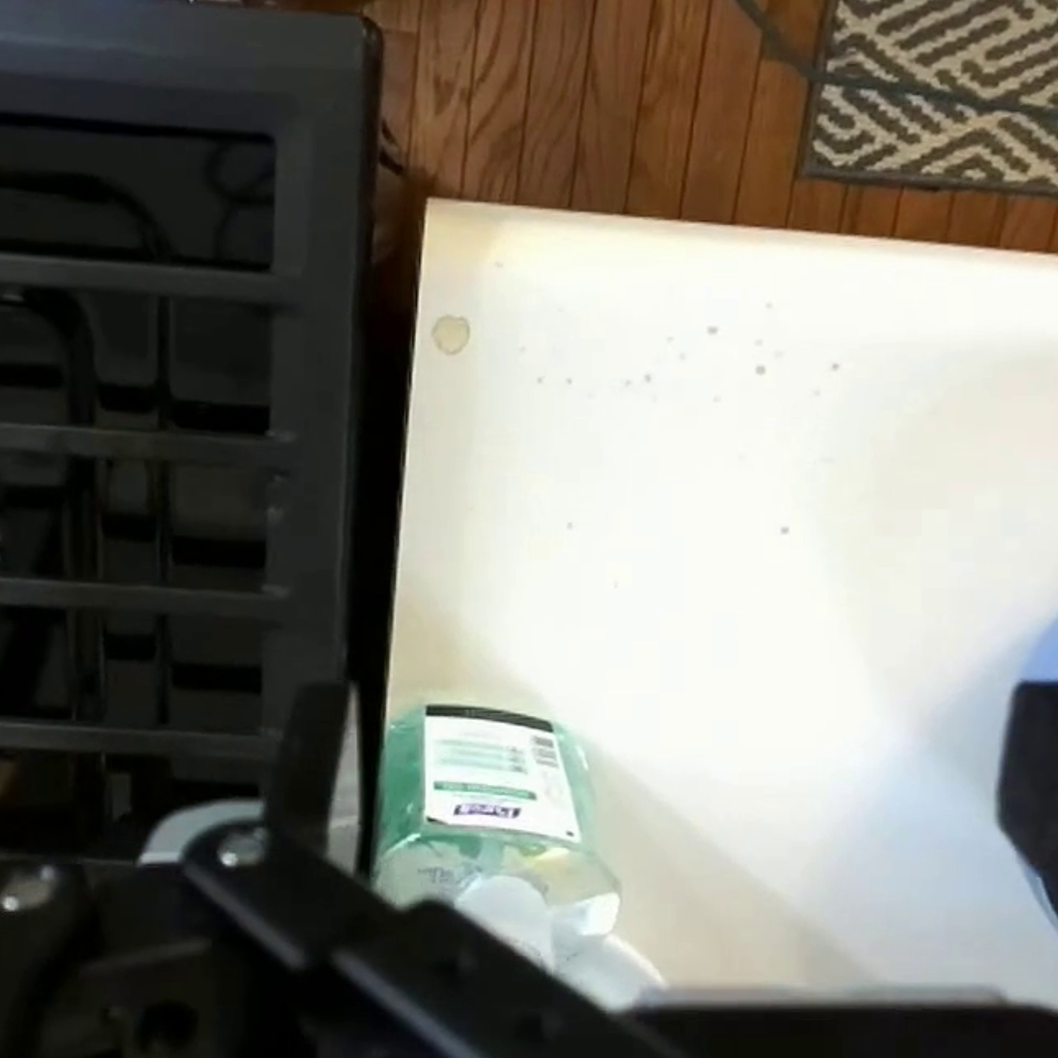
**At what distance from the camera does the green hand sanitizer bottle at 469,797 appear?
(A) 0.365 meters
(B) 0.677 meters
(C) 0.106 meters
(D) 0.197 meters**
A

